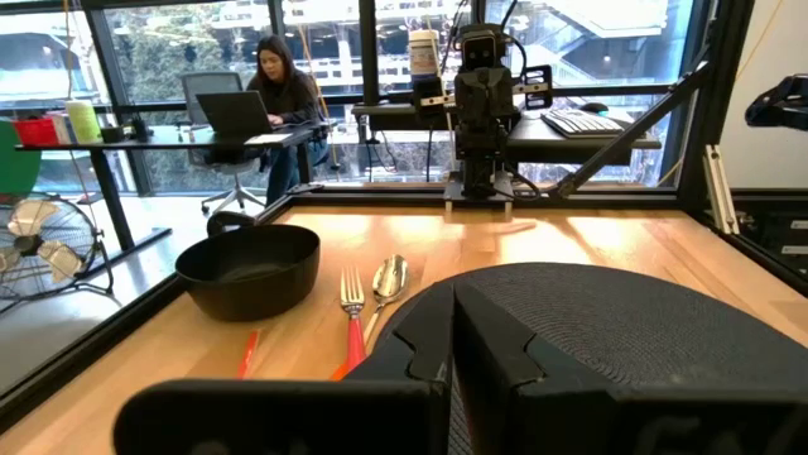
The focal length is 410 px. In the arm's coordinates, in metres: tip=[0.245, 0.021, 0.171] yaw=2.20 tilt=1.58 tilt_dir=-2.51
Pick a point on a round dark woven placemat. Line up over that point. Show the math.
Round dark woven placemat: pixel (617, 331)
Where the gripper would land: below the picture
Gap right in the picture: about 0.191 m
Gap up in the picture: about 0.244 m
Picture right, in the arm's axes = (cos(yaw), sin(yaw)) = (cos(2.20), sin(2.20)) = (-0.589, 0.808)
Picture up, in the arm's axes = (-sin(yaw), cos(yaw)) = (-0.808, -0.589)
Move = gap right * picture right + gap up * picture up = 0.191 * (-0.589, 0.808) + 0.244 * (-0.808, -0.589) = (-0.310, 0.011) m
Goal = tip + move = (0.245, 0.021) + (-0.310, 0.011) = (-0.065, 0.032) m
Distance to move = sqrt((-0.310)^2 + 0.011^2) = 0.310 m
Lined up already (within 0.02 m)? 0.310 >= 0.02, so no
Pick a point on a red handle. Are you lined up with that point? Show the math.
Red handle: pixel (356, 339)
Where the gripper would land: below the picture
Gap right in the picture: about -0.063 m
Gap up in the picture: about 0.248 m
Picture right, in the arm's axes = (cos(yaw), sin(yaw)) = (cos(2.20), sin(2.20)) = (-0.589, 0.808)
Picture up, in the arm's axes = (-sin(yaw), cos(yaw)) = (-0.808, -0.589)
Move = gap right * picture right + gap up * picture up = -0.063 * (-0.589, 0.808) + 0.248 * (-0.808, -0.589) = (-0.163, -0.197) m
Goal = tip + move = (0.245, 0.021) + (-0.163, -0.197) = (0.082, -0.176) m
Distance to move = sqrt((-0.163)^2 + (-0.197)^2) = 0.256 m
Lined up (within 0.02 m)? 0.256 >= 0.02, so no
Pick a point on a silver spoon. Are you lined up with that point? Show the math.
Silver spoon: pixel (388, 278)
Where the gripper would land: below the picture
Gap right in the picture: about -0.037 m
Gap up in the picture: about 0.354 m
Picture right, in the arm's axes = (cos(yaw), sin(yaw)) = (cos(2.20), sin(2.20)) = (-0.589, 0.808)
Picture up, in the arm's axes = (-sin(yaw), cos(yaw)) = (-0.808, -0.589)
Move = gap right * picture right + gap up * picture up = -0.037 * (-0.589, 0.808) + 0.354 * (-0.808, -0.589) = (-0.264, -0.238) m
Goal = tip + move = (0.245, 0.021) + (-0.264, -0.238) = (-0.019, -0.217) m
Distance to move = sqrt((-0.264)^2 + (-0.238)^2) = 0.355 m
Lined up (within 0.02 m)? 0.355 >= 0.02, so no
